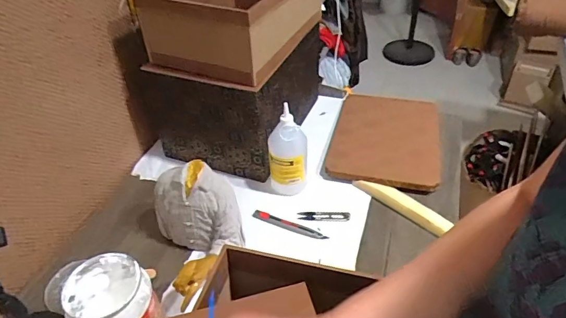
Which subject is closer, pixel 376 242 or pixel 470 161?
pixel 376 242

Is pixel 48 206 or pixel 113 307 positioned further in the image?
pixel 48 206

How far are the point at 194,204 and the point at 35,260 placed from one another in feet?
1.112

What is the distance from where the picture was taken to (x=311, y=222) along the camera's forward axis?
791mm

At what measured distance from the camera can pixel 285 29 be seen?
0.923 meters

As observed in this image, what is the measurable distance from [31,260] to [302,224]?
506 millimetres

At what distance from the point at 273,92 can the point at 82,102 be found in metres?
0.379

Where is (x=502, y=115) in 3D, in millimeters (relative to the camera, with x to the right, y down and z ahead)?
(1229, -241, 2298)

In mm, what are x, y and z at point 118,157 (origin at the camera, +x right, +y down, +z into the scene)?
(-366, -3, 911)

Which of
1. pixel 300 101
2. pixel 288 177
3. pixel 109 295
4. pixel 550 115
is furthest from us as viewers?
pixel 550 115

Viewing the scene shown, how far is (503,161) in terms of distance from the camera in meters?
1.560

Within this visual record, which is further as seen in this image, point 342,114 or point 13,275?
point 342,114

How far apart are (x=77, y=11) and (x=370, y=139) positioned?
2.179 feet

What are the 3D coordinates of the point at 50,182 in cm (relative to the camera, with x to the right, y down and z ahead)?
(-43.8, 4.5, 77.3)

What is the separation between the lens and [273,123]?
0.817 meters

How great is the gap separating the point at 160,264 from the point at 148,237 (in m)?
0.069

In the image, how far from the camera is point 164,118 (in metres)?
0.901

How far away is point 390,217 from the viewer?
2.604 feet

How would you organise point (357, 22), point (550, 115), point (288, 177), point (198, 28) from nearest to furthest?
point (198, 28) < point (288, 177) < point (550, 115) < point (357, 22)

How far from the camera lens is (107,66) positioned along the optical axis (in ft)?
2.719

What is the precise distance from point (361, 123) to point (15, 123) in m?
0.728

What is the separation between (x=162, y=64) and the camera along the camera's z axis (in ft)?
2.646

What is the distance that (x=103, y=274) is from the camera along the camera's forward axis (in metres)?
0.619
